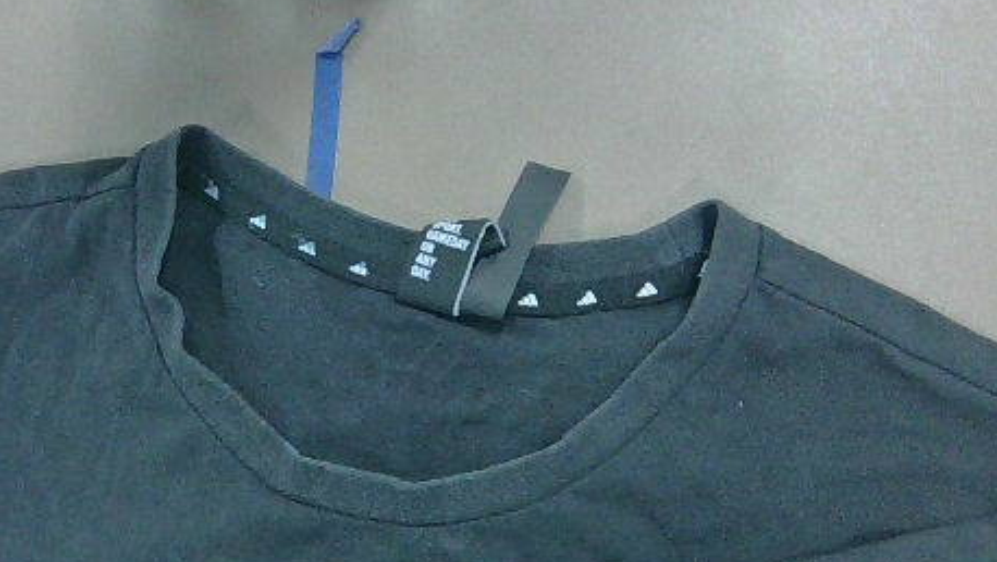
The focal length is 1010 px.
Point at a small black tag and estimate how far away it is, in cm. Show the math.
Pixel: (449, 247)
Opposite edges: (419, 305), (476, 220)
Span in the image = √((476 − 419)² + (305 − 220)²) = 102 px
Actual span ≈ 3.4 cm
Depth = focal length × actual span ÷ span in the image = 1010 × 3.4 ÷ 102 = 33.7 cm
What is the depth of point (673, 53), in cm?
33.7
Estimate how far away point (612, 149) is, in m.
0.338
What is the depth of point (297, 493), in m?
0.337
